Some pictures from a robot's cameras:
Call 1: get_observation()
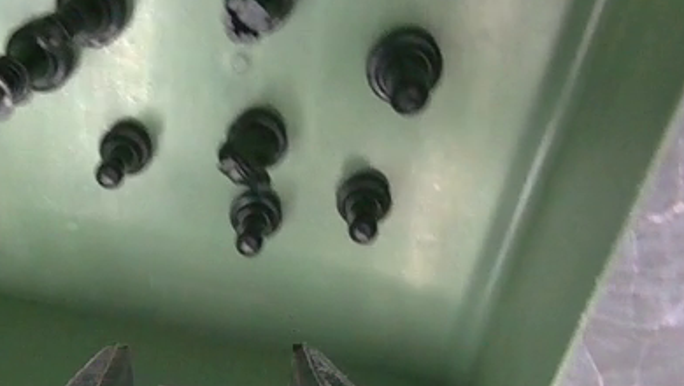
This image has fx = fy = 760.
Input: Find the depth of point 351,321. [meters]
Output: Around 0.246 meters.
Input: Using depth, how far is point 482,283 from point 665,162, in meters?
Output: Around 0.059 meters.
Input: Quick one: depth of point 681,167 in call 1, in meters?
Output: Around 0.223 meters.
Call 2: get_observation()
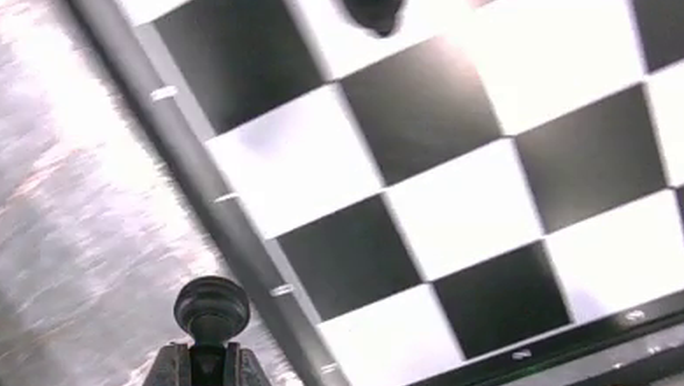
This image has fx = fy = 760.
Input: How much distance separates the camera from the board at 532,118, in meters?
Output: Around 0.189 meters.
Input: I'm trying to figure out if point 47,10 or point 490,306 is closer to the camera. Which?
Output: Point 47,10.
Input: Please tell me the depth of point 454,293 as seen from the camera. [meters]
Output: Around 0.212 meters.
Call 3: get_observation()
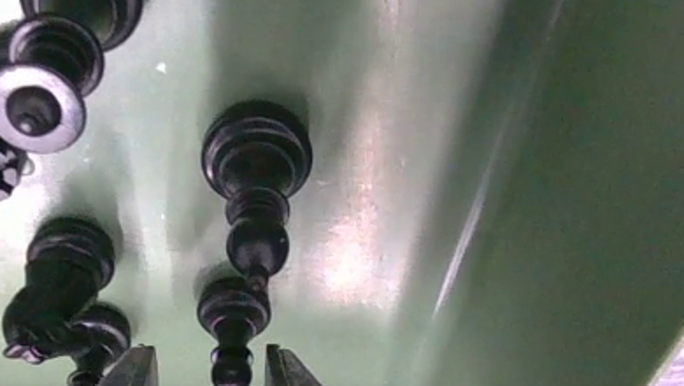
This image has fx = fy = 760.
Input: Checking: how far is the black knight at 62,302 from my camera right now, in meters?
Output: Around 0.132 meters.
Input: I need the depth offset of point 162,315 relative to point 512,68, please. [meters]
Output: Around 0.030 meters.
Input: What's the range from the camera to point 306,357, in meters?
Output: Around 0.173 meters.
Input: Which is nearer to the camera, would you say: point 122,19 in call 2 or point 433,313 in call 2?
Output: Point 122,19 in call 2.
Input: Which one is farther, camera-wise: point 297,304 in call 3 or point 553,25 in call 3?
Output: Point 297,304 in call 3.
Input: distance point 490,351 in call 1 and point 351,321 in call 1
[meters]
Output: Around 0.043 meters.
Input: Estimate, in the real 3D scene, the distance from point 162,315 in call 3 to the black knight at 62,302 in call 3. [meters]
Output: Around 0.033 meters.
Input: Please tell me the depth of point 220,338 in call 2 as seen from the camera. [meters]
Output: Around 0.149 meters.
